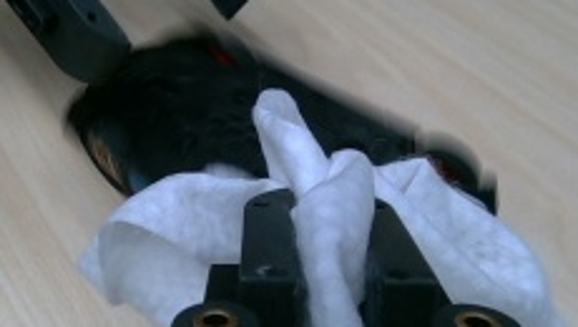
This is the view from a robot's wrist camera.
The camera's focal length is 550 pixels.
depth to pixel (375, 111) (millimeters)	231
estimated 3D distance, pixel (566, 26) to pixel (478, 255) (millimeters)	218
d_depth(pixel (561, 89), pixel (380, 303)) (millimeters)	172
which nearer pixel (468, 240) or pixel (566, 26)	pixel (468, 240)
line length pixel (561, 89) to pixel (496, 257) (millimeters)	171
pixel (478, 255) observed depth (millimeters)	105
